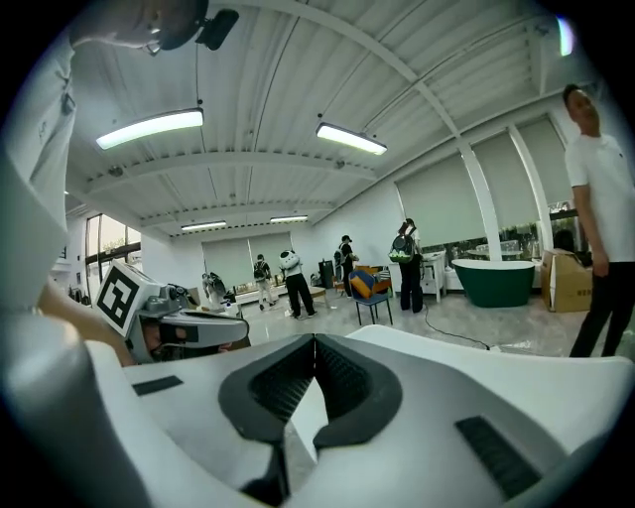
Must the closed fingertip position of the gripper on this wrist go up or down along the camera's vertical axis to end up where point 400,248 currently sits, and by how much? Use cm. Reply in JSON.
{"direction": "up", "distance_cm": 20.3}

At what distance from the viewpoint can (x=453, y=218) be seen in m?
2.161

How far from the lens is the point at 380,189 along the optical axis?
10.939 feet

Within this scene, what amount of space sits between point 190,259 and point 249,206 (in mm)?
2863

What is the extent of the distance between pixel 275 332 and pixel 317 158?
10.200 feet

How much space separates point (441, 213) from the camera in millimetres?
2349

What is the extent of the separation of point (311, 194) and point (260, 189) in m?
1.402

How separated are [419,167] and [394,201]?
0.930m

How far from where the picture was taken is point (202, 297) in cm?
431.2

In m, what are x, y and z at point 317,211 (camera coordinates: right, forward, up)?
(-0.043, 4.860, 1.595)

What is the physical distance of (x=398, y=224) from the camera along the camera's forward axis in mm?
3157

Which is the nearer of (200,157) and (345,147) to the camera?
(200,157)

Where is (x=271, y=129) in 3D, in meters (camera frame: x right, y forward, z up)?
(-0.603, 1.526, 1.677)

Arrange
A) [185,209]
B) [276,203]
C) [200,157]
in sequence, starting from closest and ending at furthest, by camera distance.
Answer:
1. [200,157]
2. [185,209]
3. [276,203]

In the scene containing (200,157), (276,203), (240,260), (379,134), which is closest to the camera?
(200,157)

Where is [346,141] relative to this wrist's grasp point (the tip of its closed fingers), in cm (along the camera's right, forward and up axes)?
(37.8, 153.4, 159.5)

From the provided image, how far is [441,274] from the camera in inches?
86.55

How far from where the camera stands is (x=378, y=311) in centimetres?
246.3

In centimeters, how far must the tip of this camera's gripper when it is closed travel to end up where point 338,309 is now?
309.0

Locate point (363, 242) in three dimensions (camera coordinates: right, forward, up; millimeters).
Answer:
(1287, 4141, 484)

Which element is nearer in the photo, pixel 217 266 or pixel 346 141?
pixel 346 141

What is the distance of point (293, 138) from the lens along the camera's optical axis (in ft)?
5.829

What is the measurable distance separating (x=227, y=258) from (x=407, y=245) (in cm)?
508.5

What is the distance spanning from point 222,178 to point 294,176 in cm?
136.9

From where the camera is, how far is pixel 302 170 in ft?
8.671

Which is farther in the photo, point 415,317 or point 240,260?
point 240,260

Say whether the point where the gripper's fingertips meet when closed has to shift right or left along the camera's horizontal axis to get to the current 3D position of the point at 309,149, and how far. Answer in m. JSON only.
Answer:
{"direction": "left", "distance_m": 0.141}
